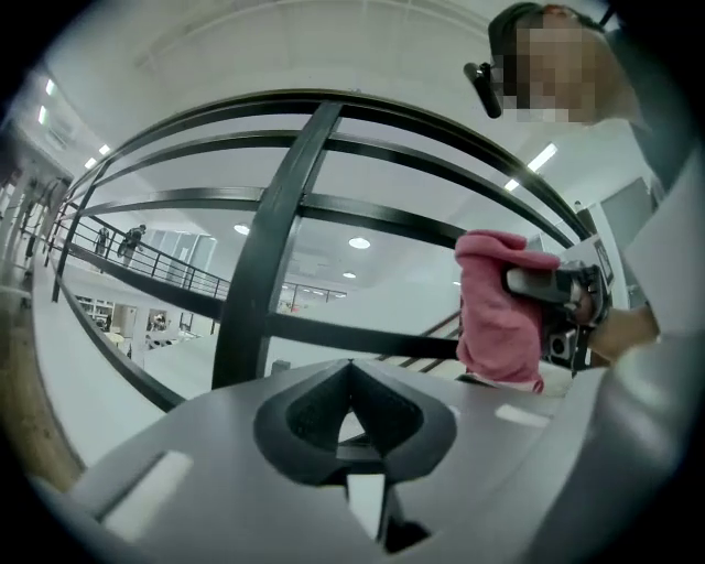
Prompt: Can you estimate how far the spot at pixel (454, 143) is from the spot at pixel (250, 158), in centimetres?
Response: I'd say 378.3 centimetres.

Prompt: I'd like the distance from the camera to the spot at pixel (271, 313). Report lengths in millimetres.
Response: Roughly 173 millimetres from the viewpoint.

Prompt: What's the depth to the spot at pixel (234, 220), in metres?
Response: 3.736 metres, roughly.

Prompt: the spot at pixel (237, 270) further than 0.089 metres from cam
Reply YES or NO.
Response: YES

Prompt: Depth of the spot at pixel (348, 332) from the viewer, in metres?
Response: Estimated at 0.184 metres.

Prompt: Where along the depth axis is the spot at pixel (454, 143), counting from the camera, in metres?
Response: I'd say 0.319 metres.

